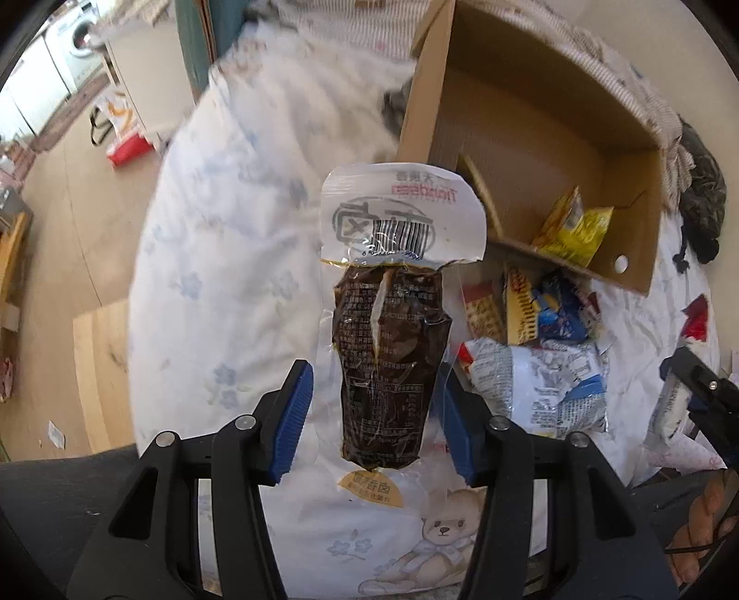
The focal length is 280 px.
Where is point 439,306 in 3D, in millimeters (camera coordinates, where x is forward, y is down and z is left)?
(106, 4, -26)

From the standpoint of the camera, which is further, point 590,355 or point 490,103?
point 490,103

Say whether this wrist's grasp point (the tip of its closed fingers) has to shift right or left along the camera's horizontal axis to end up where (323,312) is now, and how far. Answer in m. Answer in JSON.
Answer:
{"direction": "left", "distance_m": 0.033}

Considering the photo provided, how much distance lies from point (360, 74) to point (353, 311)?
1.172ft

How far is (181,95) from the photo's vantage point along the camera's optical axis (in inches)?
18.92

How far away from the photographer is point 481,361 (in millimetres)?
175

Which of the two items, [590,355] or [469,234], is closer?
[469,234]

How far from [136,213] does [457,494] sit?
1.013m

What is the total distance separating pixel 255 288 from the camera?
0.194m

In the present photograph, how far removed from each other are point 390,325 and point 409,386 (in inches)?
0.95

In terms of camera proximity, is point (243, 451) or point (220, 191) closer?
point (243, 451)

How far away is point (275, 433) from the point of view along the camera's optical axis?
71mm

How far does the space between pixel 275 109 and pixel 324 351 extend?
26.0cm

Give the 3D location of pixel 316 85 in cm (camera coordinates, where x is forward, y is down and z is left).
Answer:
(27.5, -25.8, 6.8)

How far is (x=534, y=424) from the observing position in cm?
14.2

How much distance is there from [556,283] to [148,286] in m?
0.367

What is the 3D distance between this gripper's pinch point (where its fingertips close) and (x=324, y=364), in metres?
0.067

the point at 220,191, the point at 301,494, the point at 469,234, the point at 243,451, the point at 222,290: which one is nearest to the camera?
the point at 243,451

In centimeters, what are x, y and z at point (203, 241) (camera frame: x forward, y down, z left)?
(19.7, -4.4, 13.4)

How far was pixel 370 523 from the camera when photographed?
0.514 feet

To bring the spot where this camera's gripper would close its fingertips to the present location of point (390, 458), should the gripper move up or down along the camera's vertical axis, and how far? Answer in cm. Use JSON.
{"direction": "down", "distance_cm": 3.2}

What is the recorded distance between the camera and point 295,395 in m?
0.091

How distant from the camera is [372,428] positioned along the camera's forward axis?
0.104 m

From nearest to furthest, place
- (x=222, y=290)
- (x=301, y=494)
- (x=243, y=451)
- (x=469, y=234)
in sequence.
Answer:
1. (x=243, y=451)
2. (x=469, y=234)
3. (x=301, y=494)
4. (x=222, y=290)

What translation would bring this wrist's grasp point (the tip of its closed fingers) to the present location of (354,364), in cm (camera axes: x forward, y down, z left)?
(-2.1, -0.8, 0.6)

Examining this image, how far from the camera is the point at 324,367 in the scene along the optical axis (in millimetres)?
188

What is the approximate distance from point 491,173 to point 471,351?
17.5 centimetres
